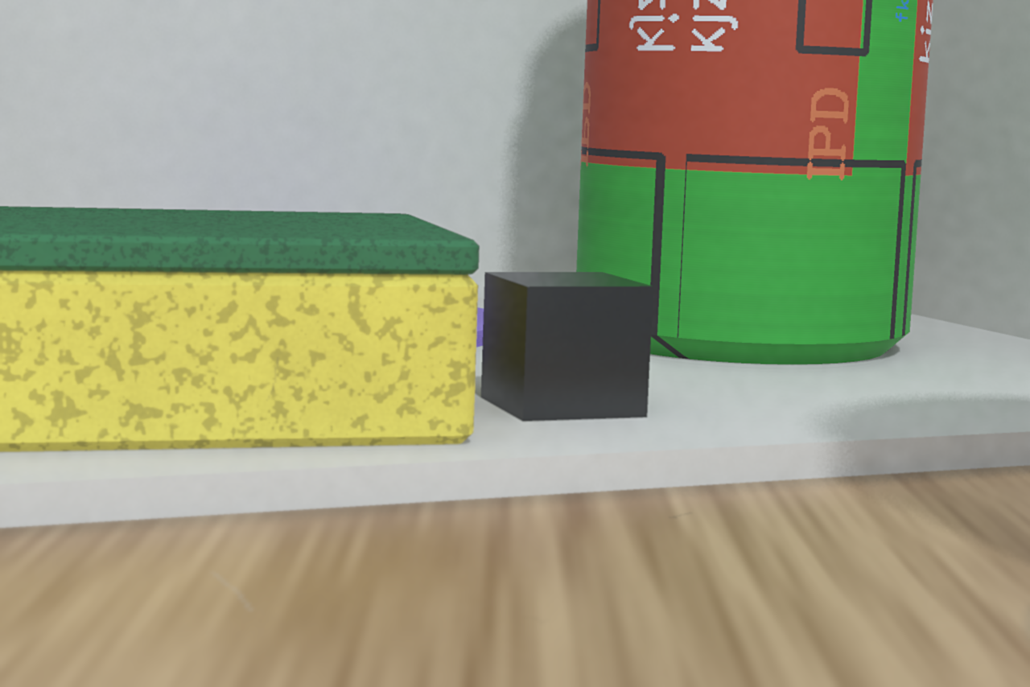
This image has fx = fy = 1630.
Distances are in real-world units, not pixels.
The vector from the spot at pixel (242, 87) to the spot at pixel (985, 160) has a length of twenty-two centimetres.
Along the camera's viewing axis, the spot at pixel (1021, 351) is forty-four centimetres out.
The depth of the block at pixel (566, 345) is thirty-two centimetres.
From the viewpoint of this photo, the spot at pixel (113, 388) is twenty-seven centimetres away.
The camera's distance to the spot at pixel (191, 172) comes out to forty-eight centimetres.
